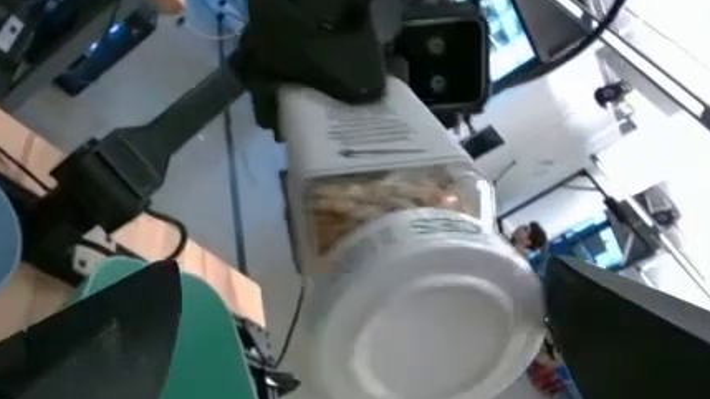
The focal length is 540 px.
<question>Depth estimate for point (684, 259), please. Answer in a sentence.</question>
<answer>Point (684, 259) is at a depth of 4.408 m.</answer>
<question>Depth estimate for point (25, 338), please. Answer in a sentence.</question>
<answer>Point (25, 338) is at a depth of 0.070 m.</answer>
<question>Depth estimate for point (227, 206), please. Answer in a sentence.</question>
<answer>Point (227, 206) is at a depth of 2.961 m.</answer>
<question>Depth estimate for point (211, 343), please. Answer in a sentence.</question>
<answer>Point (211, 343) is at a depth of 0.577 m.</answer>
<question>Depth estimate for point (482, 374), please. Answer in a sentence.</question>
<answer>Point (482, 374) is at a depth of 0.108 m.</answer>
